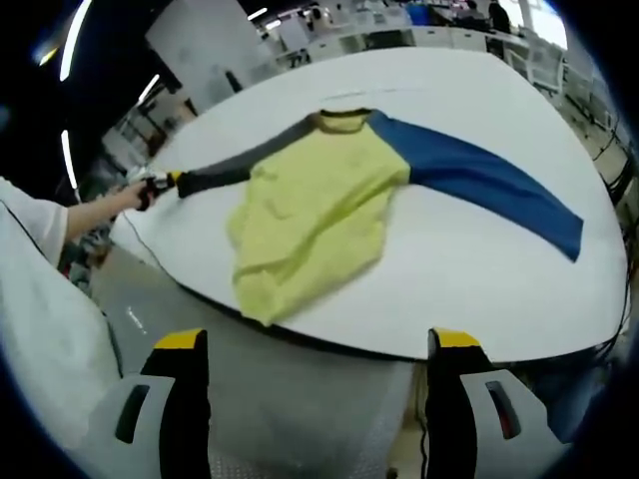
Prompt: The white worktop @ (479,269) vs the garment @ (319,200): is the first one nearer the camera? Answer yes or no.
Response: Yes

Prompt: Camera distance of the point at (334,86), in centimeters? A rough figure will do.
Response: It's 55 cm away.

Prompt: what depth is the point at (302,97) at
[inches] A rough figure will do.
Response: The depth is 23 in.

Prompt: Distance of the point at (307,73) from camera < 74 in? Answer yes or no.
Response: Yes

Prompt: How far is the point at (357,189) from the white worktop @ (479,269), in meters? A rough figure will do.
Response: Best guess: 0.18 m.

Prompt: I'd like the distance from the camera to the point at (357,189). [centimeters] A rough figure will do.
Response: Somewhere near 27 cm.

